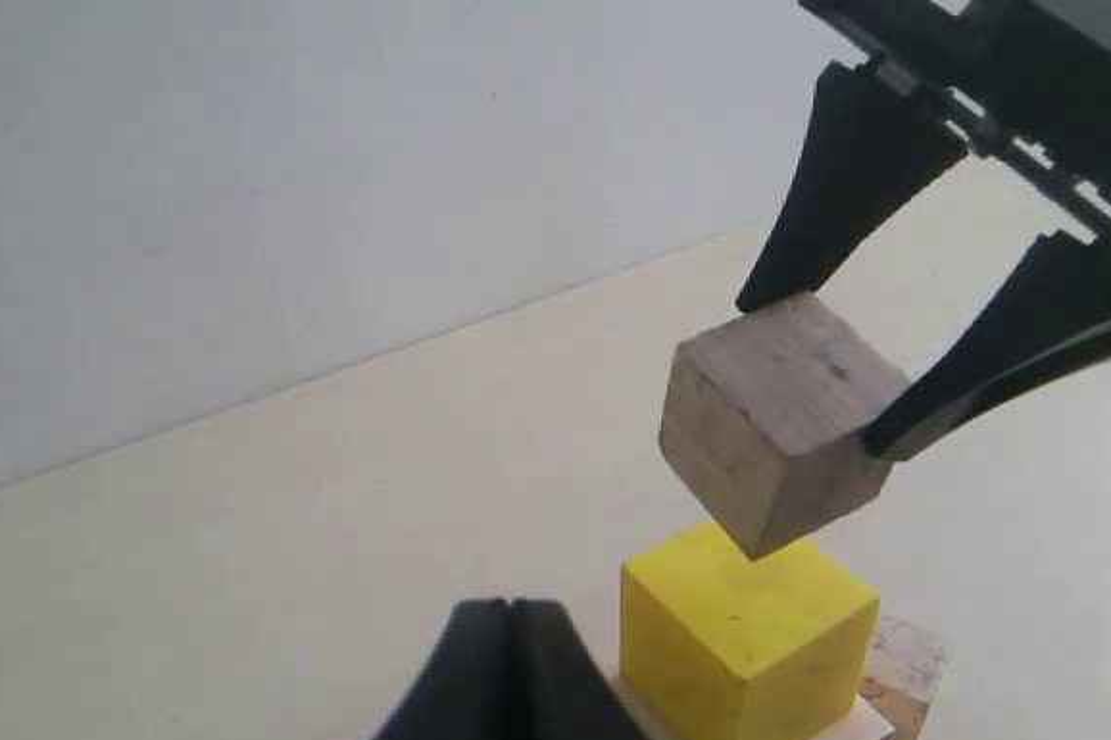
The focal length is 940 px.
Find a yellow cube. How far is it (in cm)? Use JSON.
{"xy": [744, 652], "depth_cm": 29.4}
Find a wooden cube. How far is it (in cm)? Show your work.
Position in the image: (773, 394)
Endpoints: (677, 472), (890, 365)
Apparent size = √((890 − 677)² + (472 − 365)²) = 238 px
True size ≈ 6.7 cm
Distance from the camera = focal length × true size / apparent size = 940 × 6.7 / 238 = 26.5 cm
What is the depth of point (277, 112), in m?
0.560
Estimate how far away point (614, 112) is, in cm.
67.6
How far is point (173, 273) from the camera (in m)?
0.582
